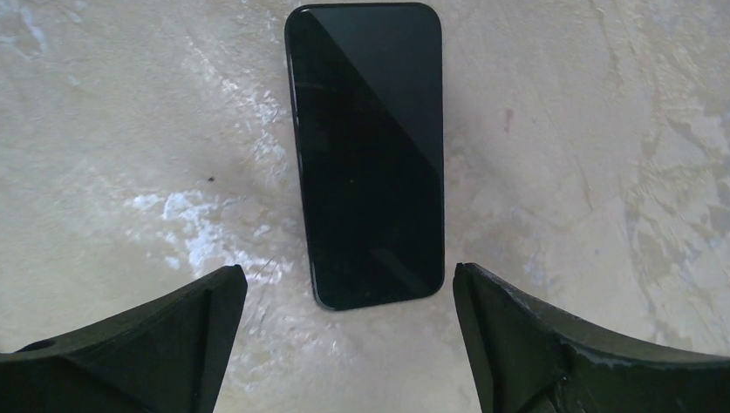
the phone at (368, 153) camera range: 18.2cm
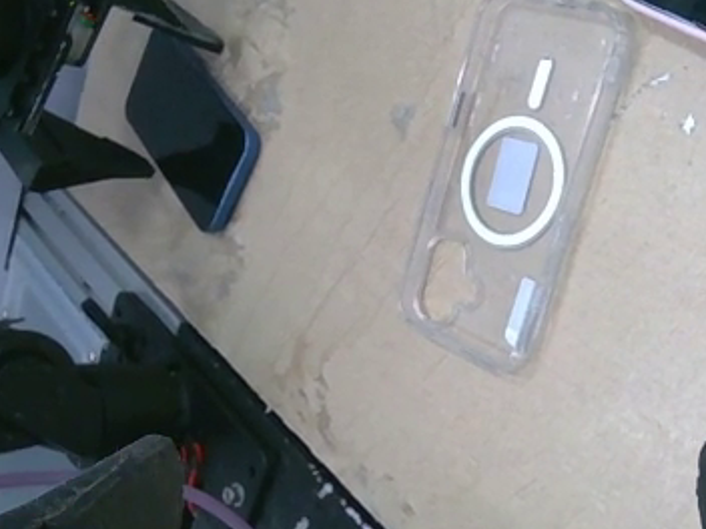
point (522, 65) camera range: 37.2cm
